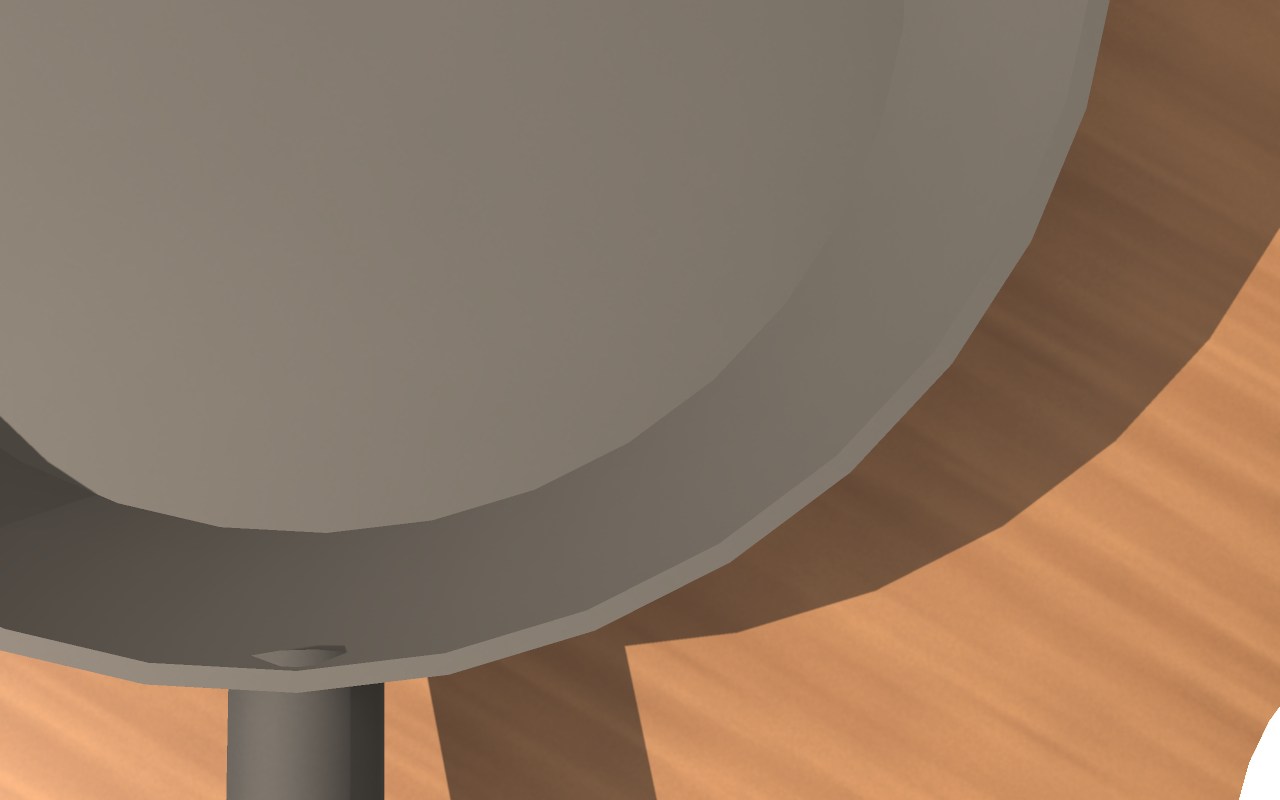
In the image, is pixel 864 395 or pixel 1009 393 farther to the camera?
pixel 1009 393

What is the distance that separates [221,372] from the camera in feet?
1.461

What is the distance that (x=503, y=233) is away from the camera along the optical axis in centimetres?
44.9

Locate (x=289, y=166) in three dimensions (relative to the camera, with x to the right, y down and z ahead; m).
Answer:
(-0.055, -0.036, 0.451)

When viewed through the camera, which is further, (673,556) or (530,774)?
(530,774)

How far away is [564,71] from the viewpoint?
453 mm

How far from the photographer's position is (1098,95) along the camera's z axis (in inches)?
17.98

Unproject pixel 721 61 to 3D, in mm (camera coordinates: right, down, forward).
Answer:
(13, -53, 453)

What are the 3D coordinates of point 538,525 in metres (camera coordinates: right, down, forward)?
(-0.015, 0.019, 0.429)

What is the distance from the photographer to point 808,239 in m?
0.449

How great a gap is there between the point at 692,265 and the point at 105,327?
0.091 metres

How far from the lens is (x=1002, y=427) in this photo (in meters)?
0.448

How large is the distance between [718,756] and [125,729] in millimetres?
90

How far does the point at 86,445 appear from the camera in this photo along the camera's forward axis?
44.4 cm

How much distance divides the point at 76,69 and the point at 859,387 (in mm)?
136

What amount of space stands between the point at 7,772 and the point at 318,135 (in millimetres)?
109

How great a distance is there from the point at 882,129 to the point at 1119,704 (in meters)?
0.096

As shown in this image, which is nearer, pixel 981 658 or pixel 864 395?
pixel 864 395

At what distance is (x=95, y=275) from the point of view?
0.448 metres

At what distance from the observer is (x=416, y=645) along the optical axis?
1.314ft

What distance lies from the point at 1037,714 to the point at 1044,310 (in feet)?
0.206
